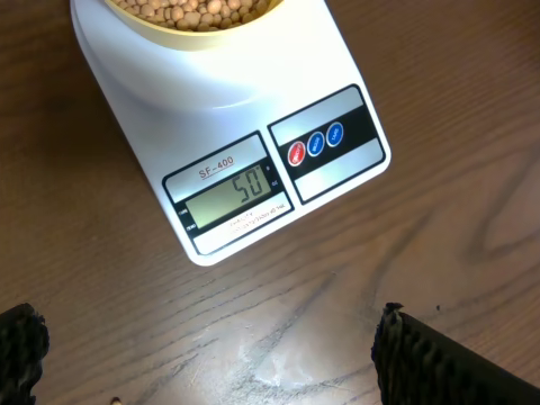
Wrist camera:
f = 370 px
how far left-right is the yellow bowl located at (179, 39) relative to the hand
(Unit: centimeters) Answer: 1.7 centimeters to the left
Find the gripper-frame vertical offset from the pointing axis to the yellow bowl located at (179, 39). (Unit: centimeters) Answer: 6.5 centimeters up
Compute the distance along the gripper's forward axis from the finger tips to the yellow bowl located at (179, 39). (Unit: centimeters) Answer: 12.1 centimeters
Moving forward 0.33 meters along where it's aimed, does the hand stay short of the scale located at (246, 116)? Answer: No
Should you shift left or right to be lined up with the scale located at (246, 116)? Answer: Right
